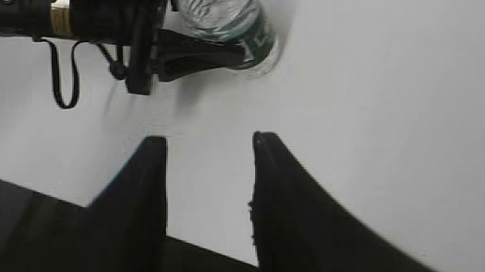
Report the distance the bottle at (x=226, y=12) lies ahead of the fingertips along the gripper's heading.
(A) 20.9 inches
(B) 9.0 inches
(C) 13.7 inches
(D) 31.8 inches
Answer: (B) 9.0 inches
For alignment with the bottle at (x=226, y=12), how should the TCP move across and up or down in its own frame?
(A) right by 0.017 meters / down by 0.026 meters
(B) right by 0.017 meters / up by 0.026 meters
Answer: (A) right by 0.017 meters / down by 0.026 meters
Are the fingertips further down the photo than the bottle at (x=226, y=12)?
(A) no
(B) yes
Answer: (B) yes
